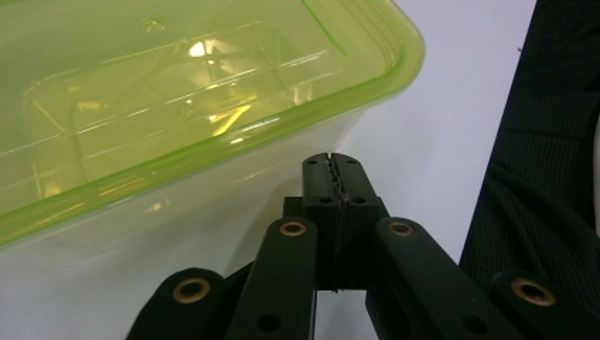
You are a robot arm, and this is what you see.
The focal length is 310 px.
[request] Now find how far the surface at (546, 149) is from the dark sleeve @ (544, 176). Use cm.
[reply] 2.3
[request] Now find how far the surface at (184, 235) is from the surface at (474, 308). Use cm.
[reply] 10.0
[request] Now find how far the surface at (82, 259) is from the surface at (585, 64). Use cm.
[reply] 35.0
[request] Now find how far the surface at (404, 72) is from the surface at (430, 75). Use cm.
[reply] 1.5
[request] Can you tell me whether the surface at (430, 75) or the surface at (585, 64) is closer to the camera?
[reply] surface at (430, 75)
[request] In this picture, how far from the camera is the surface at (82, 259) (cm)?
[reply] 10.9
